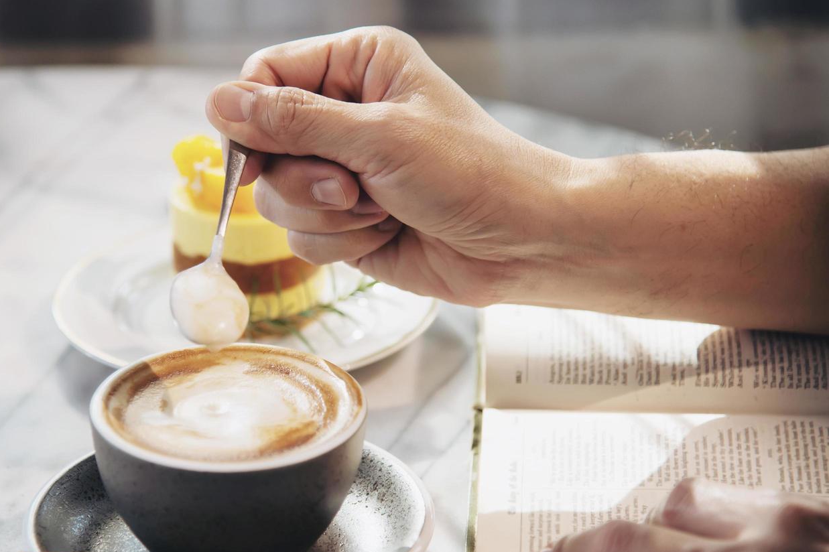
Side to side, the width of the metal spoon at [209, 280] is about 2cm.
The distance between the lens and the saucer at [145, 319] is 69cm.
Measured end to end, the saucer at [145, 319] is approximately 18cm.
